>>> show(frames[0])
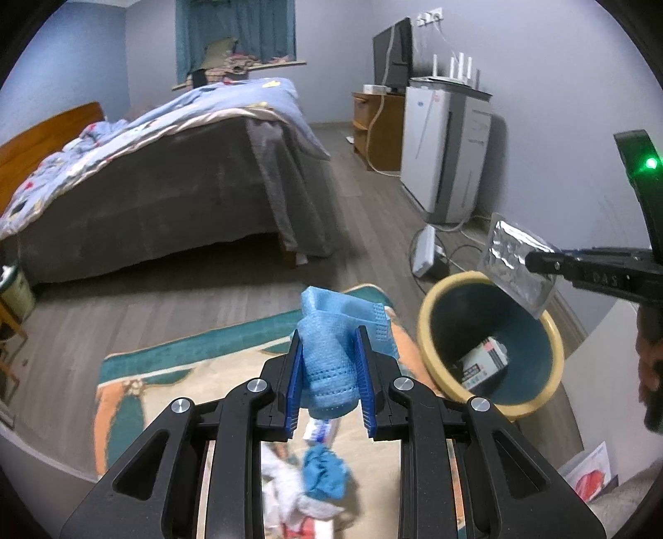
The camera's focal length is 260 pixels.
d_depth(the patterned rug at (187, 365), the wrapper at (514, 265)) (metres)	0.11
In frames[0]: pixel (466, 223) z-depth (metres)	1.02
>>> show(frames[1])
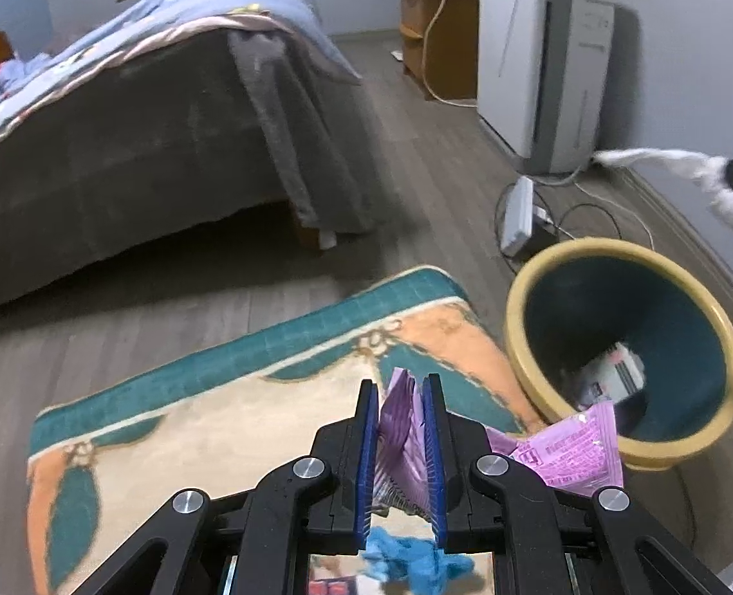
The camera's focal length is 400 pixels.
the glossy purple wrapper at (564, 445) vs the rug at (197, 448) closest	glossy purple wrapper
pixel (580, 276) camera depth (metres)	0.40
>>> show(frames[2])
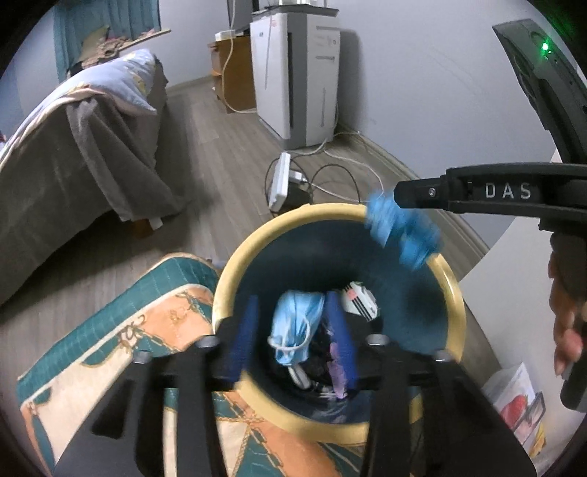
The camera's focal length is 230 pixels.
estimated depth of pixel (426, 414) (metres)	0.05
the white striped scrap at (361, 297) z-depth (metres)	0.34
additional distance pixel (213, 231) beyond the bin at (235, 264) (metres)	0.38
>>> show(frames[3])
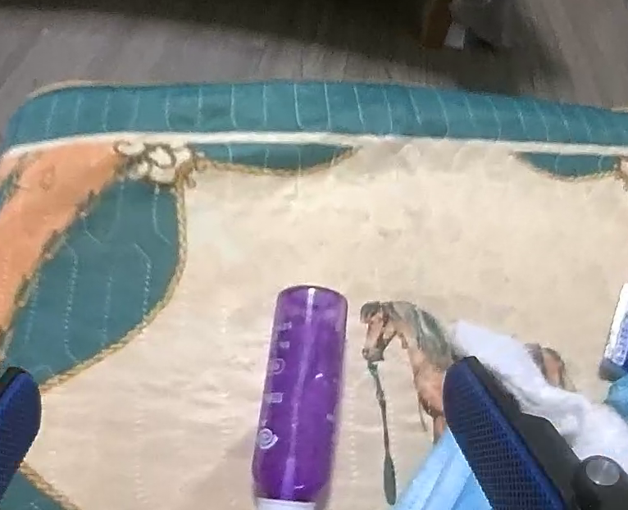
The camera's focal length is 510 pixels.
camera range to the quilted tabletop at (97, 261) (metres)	0.24
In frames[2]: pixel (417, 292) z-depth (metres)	0.26
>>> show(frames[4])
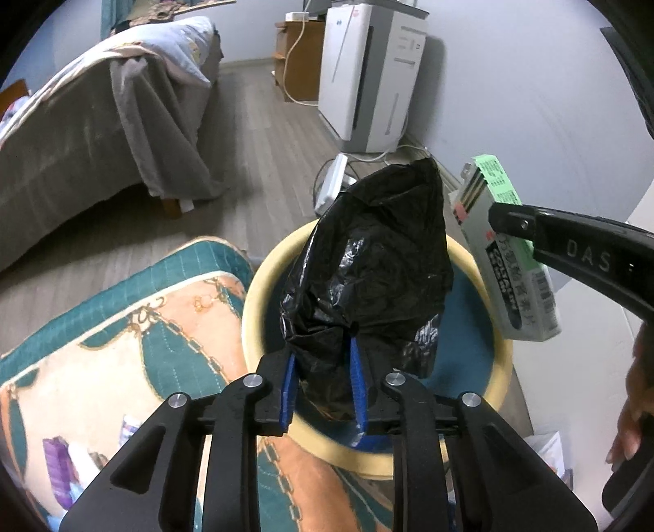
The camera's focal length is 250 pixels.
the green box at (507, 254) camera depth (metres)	0.14
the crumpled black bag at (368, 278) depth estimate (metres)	0.12
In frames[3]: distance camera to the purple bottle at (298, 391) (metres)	0.20
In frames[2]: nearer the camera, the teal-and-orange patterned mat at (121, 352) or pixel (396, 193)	pixel (396, 193)
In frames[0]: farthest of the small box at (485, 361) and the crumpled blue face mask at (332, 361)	small box
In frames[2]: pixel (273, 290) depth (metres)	0.29
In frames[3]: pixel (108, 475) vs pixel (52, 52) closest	pixel (108, 475)
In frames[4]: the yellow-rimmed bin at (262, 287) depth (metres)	0.21
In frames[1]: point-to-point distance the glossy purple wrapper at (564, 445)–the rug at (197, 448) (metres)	0.29
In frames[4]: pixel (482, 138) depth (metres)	0.55
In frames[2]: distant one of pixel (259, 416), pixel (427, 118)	pixel (427, 118)
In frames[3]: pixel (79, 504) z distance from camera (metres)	0.18
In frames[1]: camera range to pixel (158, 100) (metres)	0.56
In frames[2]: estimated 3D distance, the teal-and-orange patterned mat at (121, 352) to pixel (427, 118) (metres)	0.83
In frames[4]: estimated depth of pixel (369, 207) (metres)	0.12
